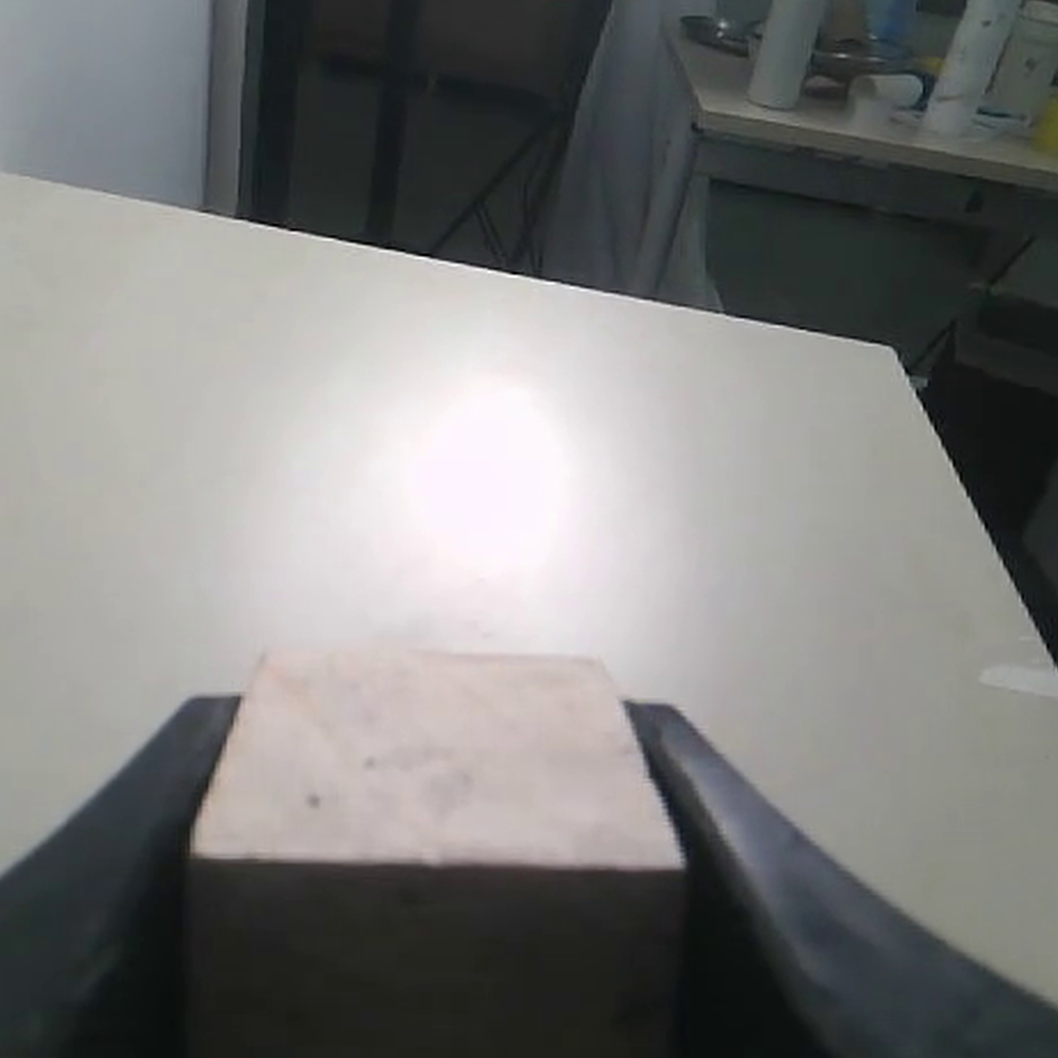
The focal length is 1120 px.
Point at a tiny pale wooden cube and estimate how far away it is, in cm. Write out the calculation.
Pixel: (436, 859)
Endpoints: (191, 867), (681, 867)
Size in the image = 681 − 191 = 490 px
Real size ≈ 3.7 cm
Distance from the camera = focal length × real size / size in the image = 1120 × 3.7 / 490 = 8.5 cm
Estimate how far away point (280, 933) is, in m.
0.074
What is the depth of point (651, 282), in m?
1.914
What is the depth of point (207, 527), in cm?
53.7
